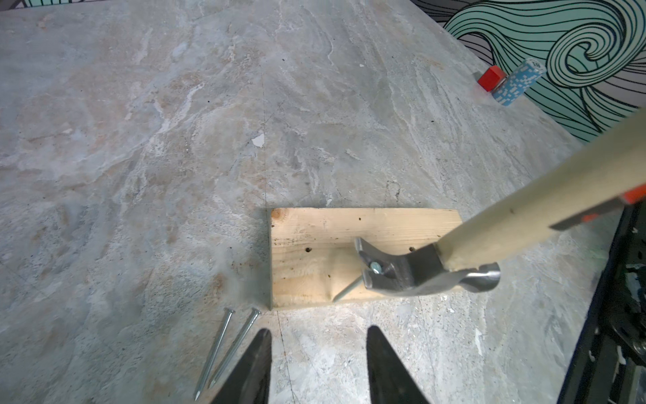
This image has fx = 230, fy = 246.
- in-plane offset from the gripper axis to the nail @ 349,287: 25 mm right; 50 mm down.
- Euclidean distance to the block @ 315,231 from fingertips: 111 mm.
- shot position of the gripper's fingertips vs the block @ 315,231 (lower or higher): Lower.
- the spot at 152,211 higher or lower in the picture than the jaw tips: Higher.
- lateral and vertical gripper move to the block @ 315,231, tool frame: 3 mm left; 22 mm down.
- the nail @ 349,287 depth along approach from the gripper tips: 74 mm.
